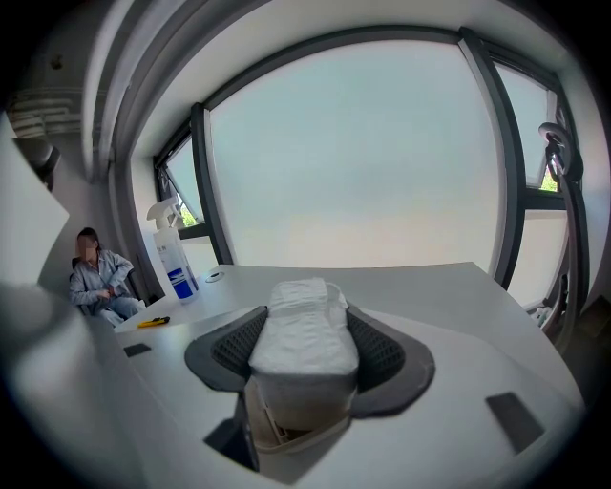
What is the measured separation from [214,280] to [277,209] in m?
0.49

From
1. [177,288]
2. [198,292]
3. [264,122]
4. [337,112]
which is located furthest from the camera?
[264,122]

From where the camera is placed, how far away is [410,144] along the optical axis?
45.7 cm

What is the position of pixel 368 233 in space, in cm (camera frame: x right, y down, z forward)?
(28.5, -3.8, 63.8)

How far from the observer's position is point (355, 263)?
0.70 metres

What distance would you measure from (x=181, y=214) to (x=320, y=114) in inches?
66.84

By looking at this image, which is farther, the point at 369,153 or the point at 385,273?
the point at 369,153

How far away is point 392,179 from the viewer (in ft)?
1.74

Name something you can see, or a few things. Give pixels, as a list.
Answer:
- white packet [305, 334]

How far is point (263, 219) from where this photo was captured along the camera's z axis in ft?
2.66

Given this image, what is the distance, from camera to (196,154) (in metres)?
0.71

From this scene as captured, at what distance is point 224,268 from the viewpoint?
46.4 cm

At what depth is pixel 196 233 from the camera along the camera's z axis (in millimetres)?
997

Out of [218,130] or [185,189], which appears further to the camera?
[185,189]

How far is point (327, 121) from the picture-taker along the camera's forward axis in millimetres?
539

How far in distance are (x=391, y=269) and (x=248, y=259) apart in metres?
0.89

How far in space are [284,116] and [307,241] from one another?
663 mm

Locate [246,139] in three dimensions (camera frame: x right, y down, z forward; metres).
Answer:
(-0.343, -0.585, 0.694)
